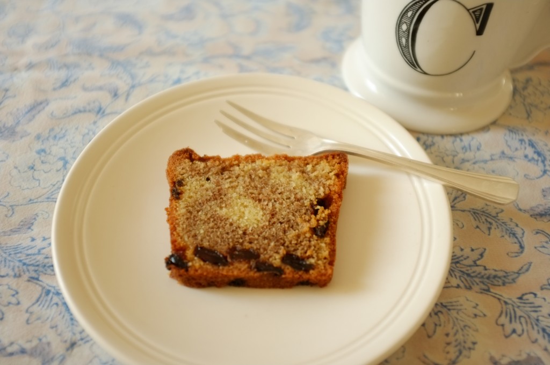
I'm wondering whether the slice of cake located at (254, 219) is less wide than 3.1 cm. Return JSON. -> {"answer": false}
How far off is the fork handle located at (441, 175) from the mug base located at (424, 101) in centimetres? Return JSON. -> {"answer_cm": 5.6}
Is it the slice of cake located at (254, 219) or the mug base located at (424, 101) that's farther from the camera? Return JSON. -> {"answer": "mug base"}
What's the depth of the fork handle located at (441, 175) in this frame in centimetres? Return JSON. -> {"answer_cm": 30.5}
Give me a length estimate for the mug base located at (424, 101). (in centimetres) Return JSON. -> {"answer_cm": 8.4}
Along the viewing direction, how far away is the silver fork located at (322, 144) in centimetres? Return JSON. -> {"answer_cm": 32.6}
